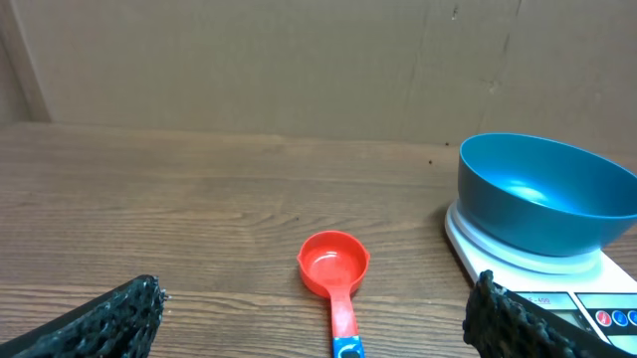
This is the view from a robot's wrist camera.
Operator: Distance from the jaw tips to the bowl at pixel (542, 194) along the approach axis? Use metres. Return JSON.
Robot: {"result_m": 0.267}
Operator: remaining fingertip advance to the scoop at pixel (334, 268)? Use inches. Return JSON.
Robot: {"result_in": 6.9}
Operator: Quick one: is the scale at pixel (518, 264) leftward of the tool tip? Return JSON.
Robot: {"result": false}
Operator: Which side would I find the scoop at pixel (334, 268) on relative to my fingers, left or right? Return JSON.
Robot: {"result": "right"}
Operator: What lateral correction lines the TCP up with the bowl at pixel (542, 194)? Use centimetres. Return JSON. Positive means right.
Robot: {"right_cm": 26.7}
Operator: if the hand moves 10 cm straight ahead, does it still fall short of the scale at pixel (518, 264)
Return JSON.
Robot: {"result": true}
